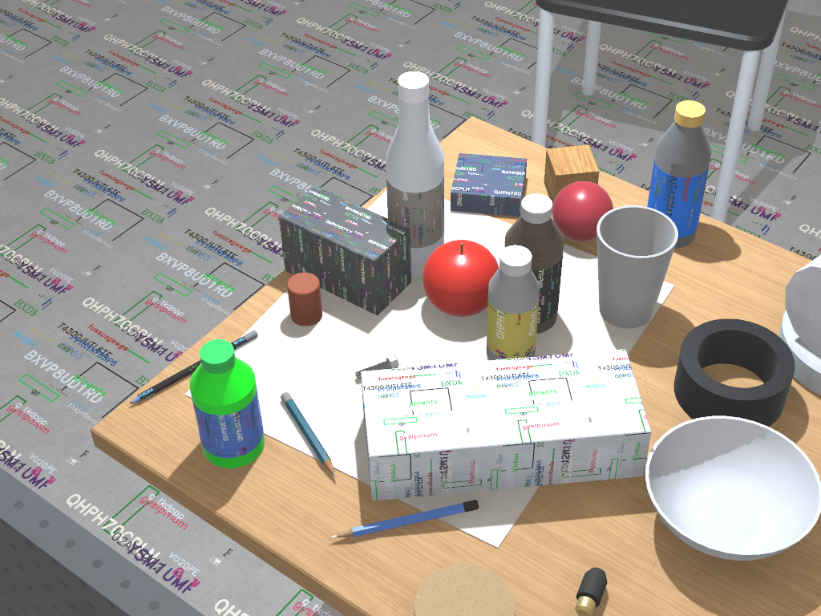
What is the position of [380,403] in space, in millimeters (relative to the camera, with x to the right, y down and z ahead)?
(-27, 87, 1134)

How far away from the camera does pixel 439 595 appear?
106.0 centimetres

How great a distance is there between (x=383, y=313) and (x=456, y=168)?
226 mm

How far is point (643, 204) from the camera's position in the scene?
1.43 metres

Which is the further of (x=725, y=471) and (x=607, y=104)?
(x=607, y=104)

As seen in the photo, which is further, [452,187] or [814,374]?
[452,187]

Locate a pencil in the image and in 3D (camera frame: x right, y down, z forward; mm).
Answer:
(308, 432), at (-97, 118, 1184)

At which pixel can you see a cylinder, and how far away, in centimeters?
[305,299], 127.0 centimeters

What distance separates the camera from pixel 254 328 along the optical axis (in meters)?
1.30

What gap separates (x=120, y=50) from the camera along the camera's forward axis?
9.925ft

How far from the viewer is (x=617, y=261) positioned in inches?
47.92

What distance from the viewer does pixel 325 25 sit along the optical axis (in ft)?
10.14

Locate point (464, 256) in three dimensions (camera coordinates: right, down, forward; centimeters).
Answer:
(5.5, -5.2, 126.1)

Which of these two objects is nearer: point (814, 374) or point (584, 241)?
point (814, 374)

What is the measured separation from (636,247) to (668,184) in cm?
8.5

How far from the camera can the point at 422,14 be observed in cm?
312.2

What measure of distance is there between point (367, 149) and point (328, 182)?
0.14 meters

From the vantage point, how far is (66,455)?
2126mm

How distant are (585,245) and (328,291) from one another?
29.1cm
